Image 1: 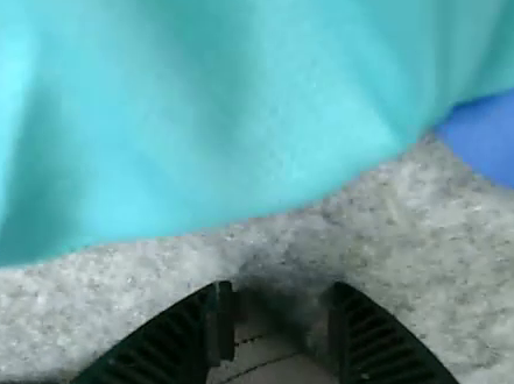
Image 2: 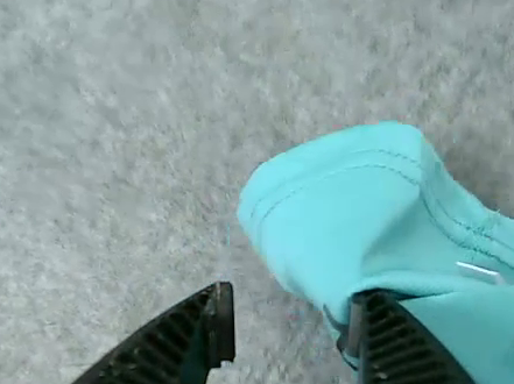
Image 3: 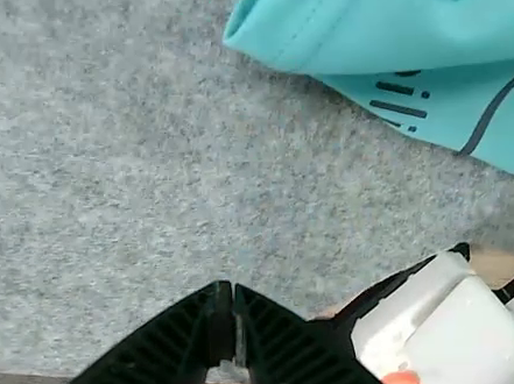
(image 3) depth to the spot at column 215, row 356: 12.0 centimeters
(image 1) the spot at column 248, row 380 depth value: 13.9 centimeters
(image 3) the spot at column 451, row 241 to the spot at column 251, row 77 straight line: 10.9 centimeters
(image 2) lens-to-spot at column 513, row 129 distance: 22.8 centimeters
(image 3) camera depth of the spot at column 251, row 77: 17.7 centimeters
